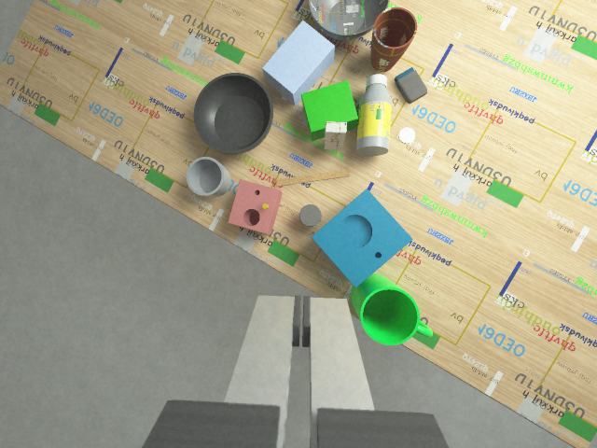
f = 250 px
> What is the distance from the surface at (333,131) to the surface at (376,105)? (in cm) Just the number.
8.1
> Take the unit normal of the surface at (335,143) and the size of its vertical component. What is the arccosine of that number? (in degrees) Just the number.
90
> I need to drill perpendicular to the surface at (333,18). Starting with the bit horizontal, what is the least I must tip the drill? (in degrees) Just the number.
88
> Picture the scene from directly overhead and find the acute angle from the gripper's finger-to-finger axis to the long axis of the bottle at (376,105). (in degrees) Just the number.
88
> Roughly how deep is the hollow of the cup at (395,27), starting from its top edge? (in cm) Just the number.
6.2
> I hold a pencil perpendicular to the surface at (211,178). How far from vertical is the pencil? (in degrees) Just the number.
0
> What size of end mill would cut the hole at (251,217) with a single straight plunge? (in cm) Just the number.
2.6
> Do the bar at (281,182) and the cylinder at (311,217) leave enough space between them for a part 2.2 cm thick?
yes
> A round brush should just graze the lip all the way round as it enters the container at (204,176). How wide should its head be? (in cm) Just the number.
5.3
